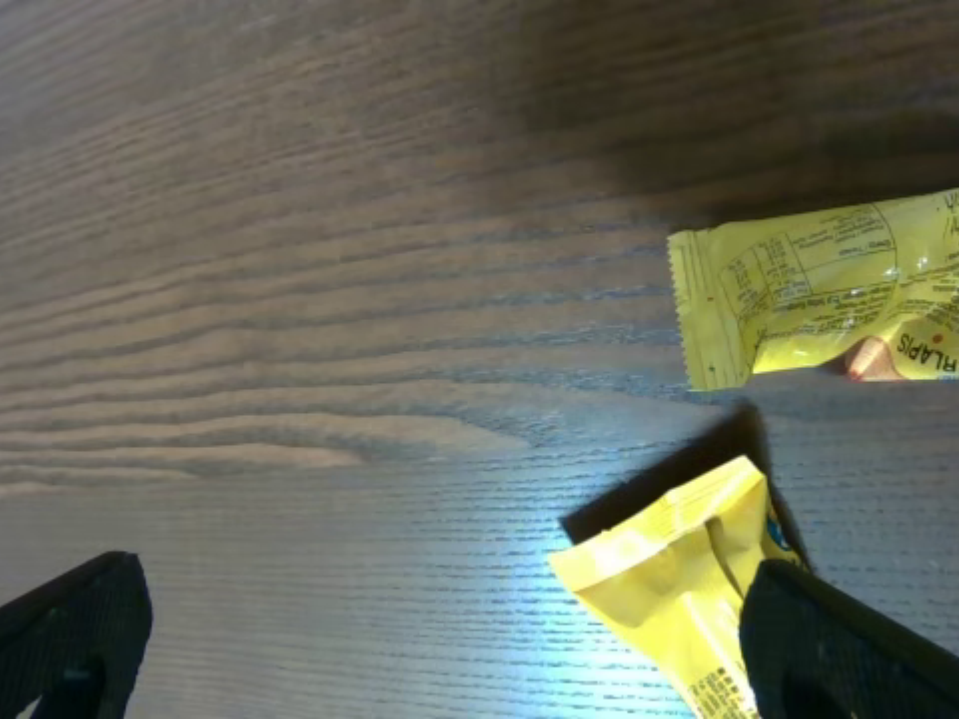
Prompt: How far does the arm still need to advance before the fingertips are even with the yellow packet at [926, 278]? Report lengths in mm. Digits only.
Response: 64

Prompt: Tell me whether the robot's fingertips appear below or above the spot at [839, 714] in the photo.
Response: above

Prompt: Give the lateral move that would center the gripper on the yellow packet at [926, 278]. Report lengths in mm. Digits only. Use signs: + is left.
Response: -107

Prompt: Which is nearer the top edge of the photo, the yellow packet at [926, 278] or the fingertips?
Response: the yellow packet at [926, 278]

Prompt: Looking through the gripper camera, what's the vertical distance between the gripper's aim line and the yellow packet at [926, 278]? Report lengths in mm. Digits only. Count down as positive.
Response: -26

